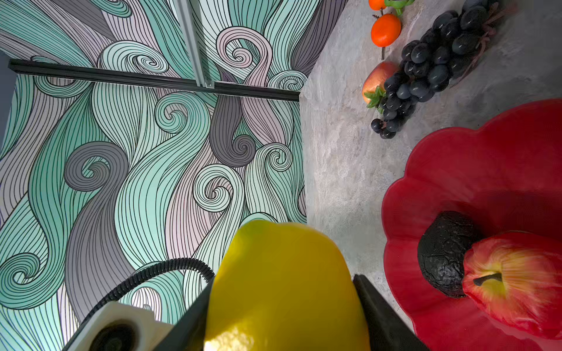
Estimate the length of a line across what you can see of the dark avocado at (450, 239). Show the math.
Physical size ≈ 7.8 cm
Opposite edges: (436, 288), (459, 213)
Apparent size = sqrt((459 - 436)^2 + (288 - 213)^2) = 78 px
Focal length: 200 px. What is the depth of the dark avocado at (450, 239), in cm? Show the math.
Depth = focal length * physical size / apparent size = 200 * 7.8 / 78 = 20.0 cm
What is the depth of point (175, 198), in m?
0.693
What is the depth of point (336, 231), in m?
0.518
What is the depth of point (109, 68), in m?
0.686
